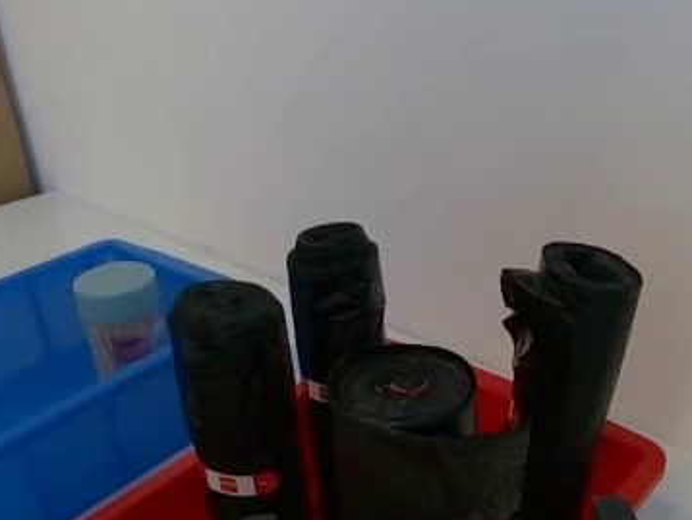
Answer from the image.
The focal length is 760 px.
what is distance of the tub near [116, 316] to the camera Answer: 488 mm.
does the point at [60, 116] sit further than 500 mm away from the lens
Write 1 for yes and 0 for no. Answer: 1
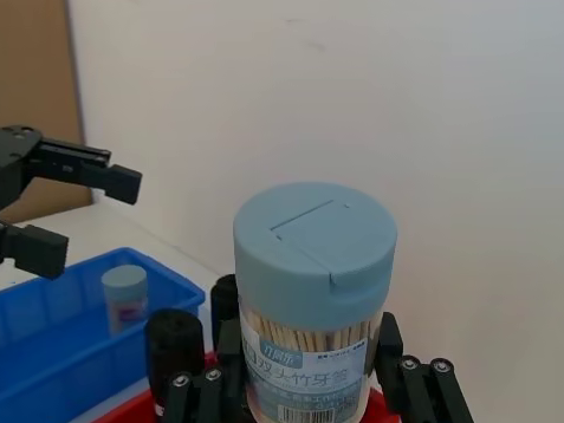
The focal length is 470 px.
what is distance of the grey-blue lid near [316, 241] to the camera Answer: 126 mm.
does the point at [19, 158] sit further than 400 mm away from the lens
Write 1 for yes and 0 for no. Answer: 0
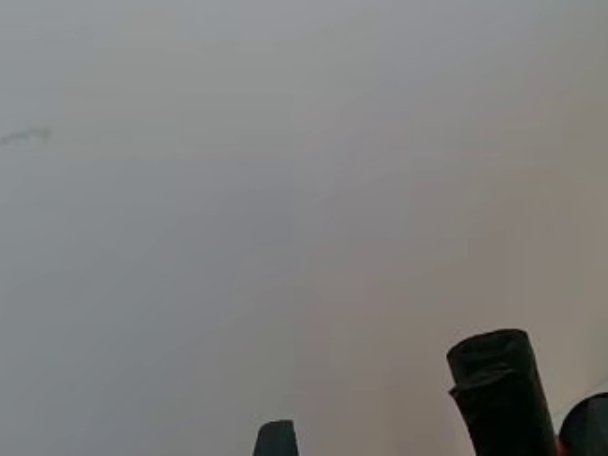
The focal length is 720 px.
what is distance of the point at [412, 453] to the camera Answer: 539 mm.
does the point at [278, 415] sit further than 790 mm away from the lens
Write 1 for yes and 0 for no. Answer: 0
